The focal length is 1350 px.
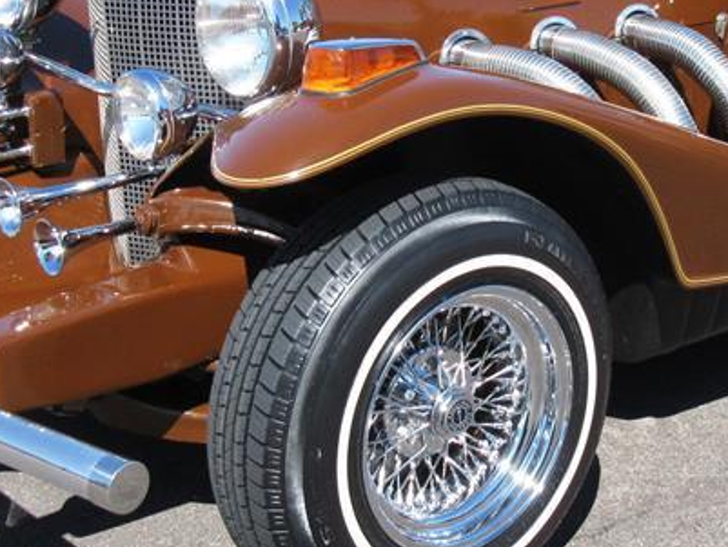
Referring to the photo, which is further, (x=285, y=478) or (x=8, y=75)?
(x=8, y=75)

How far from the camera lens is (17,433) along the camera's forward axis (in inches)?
93.2

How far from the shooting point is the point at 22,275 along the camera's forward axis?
323cm

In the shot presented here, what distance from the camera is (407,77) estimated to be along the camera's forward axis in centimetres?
249

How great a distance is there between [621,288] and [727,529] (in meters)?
0.57

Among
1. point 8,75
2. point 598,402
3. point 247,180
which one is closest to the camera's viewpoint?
point 247,180

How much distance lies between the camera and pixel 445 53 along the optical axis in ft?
9.48

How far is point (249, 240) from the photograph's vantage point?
9.36 ft

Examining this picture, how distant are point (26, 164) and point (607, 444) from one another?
168 centimetres

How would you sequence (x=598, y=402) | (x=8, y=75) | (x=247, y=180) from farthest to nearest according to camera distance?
(x=8, y=75) > (x=598, y=402) > (x=247, y=180)

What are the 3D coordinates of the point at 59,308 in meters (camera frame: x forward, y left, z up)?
(2.63, 0.57, -0.06)

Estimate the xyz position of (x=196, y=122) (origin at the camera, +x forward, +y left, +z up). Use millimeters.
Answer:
(2895, 350, 320)

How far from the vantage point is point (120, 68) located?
3.21 m

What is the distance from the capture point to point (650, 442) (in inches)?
132

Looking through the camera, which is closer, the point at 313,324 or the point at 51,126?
the point at 313,324

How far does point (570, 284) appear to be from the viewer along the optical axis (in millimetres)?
2639

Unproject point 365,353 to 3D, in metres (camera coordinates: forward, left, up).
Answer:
(2.42, -0.01, -0.14)

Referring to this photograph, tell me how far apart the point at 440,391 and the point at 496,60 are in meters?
0.72

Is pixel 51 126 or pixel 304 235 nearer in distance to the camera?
pixel 304 235

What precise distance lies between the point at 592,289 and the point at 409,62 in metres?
0.59

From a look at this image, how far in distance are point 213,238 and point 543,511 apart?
0.87 meters

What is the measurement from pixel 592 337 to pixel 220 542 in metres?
0.93

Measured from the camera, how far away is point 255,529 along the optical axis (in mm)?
2447
